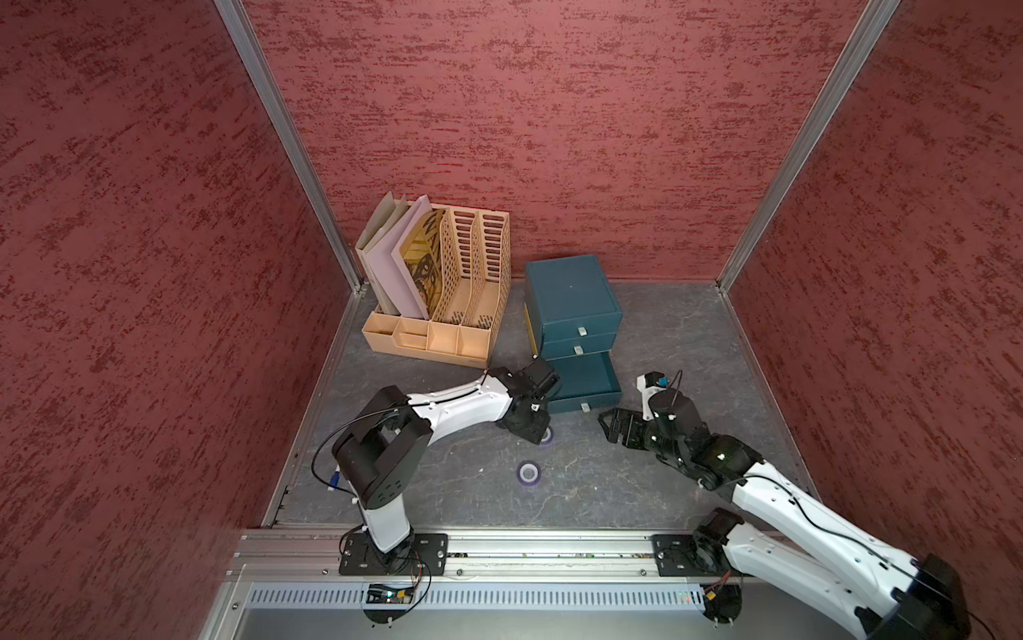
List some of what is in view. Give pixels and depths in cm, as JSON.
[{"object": "purple tape roll", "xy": [528, 473], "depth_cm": 85.7}, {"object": "aluminium front rail", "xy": [486, 571], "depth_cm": 74.8}, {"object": "yellow patterned book", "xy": [422, 253], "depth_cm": 100.6}, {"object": "grey-beige folder", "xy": [390, 209], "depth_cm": 96.8}]
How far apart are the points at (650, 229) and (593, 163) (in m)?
0.284
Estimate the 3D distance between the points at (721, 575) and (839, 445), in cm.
37.8
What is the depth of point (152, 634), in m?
0.612
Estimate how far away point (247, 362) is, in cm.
78.5
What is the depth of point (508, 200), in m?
1.047
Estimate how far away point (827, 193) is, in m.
0.862
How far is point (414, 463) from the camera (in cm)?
48.3
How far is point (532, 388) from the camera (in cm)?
71.0
